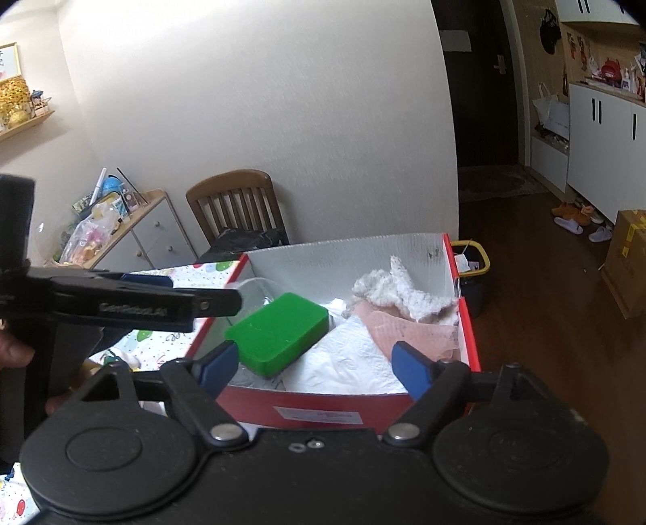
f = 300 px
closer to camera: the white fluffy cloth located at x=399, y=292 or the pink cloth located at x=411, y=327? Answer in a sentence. That's the pink cloth.
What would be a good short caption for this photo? Gripper facing an open box of cloths at home
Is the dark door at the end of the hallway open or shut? The dark door looks shut.
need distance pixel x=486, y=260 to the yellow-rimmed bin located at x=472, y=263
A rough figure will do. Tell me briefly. roughly 3 inches
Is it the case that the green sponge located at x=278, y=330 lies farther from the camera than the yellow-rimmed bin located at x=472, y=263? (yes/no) no
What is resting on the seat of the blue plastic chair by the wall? The chair is brown and looks wooden, not blue plastic; something black is on it.
